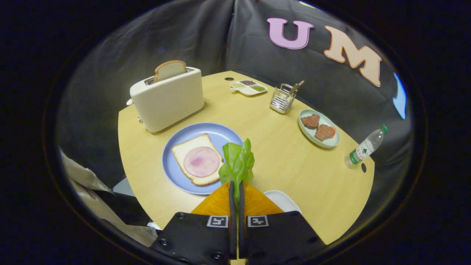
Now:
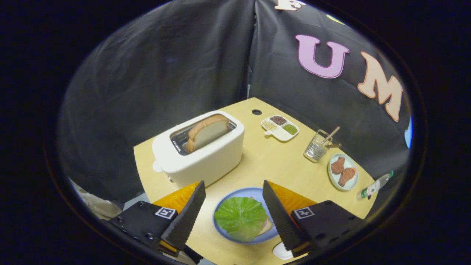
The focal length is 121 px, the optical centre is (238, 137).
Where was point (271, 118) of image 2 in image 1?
[241, 81]
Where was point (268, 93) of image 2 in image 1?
[244, 67]
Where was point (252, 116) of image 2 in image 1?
[224, 81]
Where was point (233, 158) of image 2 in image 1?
[193, 98]
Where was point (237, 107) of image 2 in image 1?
[212, 76]
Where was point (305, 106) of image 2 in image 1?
[277, 75]
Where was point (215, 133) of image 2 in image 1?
[175, 71]
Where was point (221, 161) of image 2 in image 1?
[179, 95]
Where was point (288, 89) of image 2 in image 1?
[260, 61]
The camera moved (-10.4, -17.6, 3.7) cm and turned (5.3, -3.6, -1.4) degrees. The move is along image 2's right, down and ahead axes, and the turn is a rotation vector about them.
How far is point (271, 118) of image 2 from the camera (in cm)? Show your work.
Same point in image 1: (241, 81)
Lens distortion: too large to triangulate
Depth ≈ 57.5 cm
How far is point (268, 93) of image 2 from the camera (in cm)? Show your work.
Same point in image 1: (244, 67)
Lens distortion: too large to triangulate
Depth ≈ 75.6 cm
